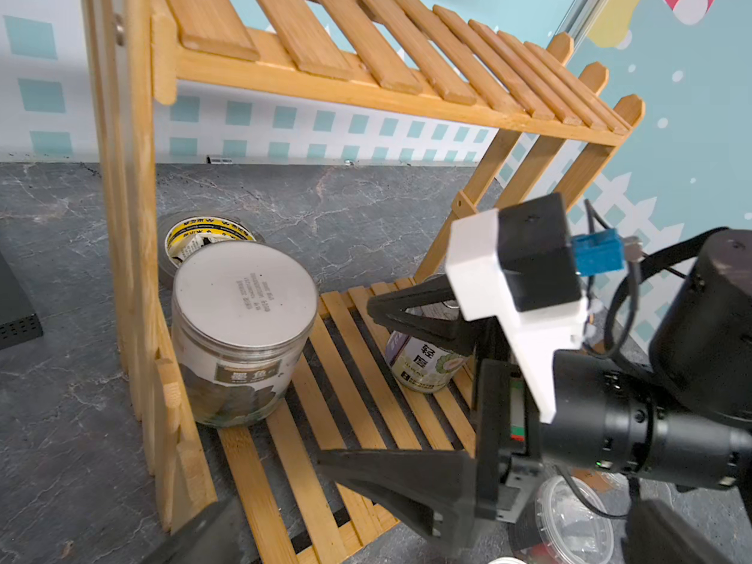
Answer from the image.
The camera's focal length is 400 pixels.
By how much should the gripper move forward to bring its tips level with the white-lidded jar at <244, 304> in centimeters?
around 15.6cm
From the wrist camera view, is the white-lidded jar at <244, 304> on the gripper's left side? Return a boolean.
true
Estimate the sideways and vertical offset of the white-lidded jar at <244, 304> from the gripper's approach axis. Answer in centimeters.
left by 11.2cm, down by 2.5cm
